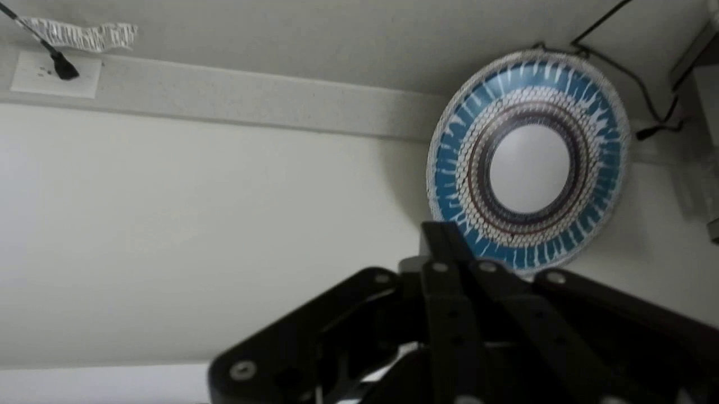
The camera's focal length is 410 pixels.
- Let me know the depth of the point at (110, 112). Tell me briefly.
- Roughly 64.3 cm.
- Judge whether the point at (122, 197) lies more than 100 cm away from the camera.
- no
- What's the camera's distance to the point at (91, 278)? Tell me briefly.
- I'd say 57.7 cm.
- What's the depth of the point at (386, 33) in this frame? Tell me briefly.
- Around 60.3 cm.
- distance camera the point at (349, 133)
Tell me briefly.
- Looks like 70.3 cm.
- How far does the camera sit from the point at (562, 165)? Tell me briefly.
- About 69.4 cm.
